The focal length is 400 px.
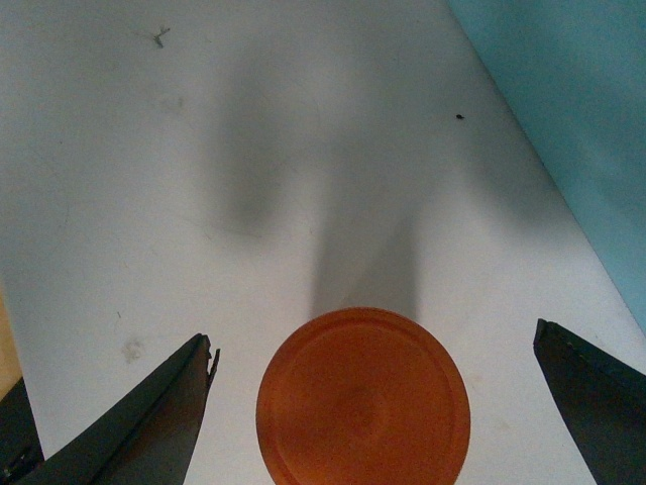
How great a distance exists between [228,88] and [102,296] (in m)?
0.111

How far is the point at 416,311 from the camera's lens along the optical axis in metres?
0.164

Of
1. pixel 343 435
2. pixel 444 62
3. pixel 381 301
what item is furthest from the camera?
pixel 444 62

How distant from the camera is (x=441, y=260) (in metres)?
0.168

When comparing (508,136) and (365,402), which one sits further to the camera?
(508,136)

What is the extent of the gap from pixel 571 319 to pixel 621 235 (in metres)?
0.038

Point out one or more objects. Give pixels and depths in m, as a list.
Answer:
- orange cylinder (364,400): 0.084 m

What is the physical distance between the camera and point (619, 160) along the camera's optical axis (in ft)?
0.418

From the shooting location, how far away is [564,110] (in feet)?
0.469

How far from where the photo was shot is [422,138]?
18.0cm

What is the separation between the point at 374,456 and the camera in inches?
3.20

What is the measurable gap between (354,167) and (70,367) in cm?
14.9

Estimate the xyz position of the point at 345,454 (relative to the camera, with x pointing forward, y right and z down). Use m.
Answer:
(0.082, 0.005, 0.042)

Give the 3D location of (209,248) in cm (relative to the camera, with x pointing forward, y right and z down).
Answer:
(17.4, -4.9, 0.0)

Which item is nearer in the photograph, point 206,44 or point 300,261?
point 300,261

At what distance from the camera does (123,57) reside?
0.650 ft

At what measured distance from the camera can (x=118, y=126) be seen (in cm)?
19.0

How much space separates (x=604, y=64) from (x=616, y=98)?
0.011 metres
